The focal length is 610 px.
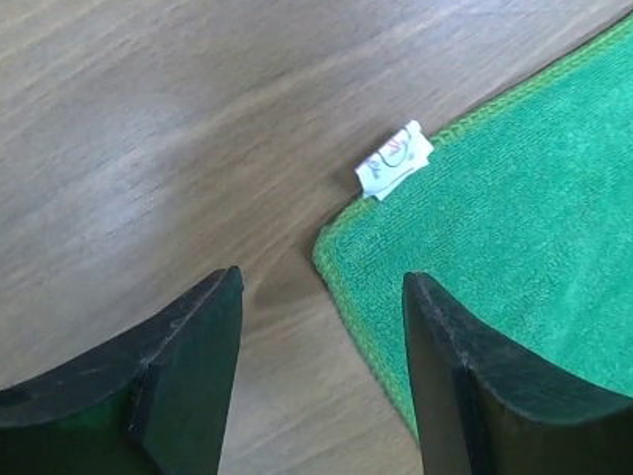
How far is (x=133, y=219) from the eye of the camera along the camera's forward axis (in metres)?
0.191

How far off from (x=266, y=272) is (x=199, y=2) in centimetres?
8.6

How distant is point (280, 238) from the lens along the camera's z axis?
198 millimetres

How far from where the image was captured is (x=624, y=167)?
0.206 metres

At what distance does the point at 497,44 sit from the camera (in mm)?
195

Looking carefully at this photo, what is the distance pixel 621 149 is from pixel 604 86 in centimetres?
2.3

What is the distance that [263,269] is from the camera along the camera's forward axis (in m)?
0.199

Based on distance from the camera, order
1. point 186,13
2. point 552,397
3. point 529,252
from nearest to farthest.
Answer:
point 552,397 → point 186,13 → point 529,252

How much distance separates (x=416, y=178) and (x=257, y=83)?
0.059m

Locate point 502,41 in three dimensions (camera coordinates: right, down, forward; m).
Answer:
(0.061, -0.064, 0.195)

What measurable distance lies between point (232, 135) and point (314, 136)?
0.026 meters

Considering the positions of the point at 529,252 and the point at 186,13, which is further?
the point at 529,252

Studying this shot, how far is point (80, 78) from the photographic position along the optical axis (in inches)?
7.15

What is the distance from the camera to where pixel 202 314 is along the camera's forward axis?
0.376 feet

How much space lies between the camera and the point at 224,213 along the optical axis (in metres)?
0.194

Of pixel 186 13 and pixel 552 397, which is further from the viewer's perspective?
pixel 186 13

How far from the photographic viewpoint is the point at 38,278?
7.51 inches

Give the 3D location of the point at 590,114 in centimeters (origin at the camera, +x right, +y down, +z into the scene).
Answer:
(9.3, -4.2, 20.1)

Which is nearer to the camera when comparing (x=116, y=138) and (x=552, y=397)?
(x=552, y=397)

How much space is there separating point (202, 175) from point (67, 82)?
0.155 ft

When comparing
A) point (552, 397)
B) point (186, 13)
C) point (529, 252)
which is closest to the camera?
point (552, 397)

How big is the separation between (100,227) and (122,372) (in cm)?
11.2

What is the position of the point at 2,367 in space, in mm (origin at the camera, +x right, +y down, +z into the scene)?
(-97, 40, 194)
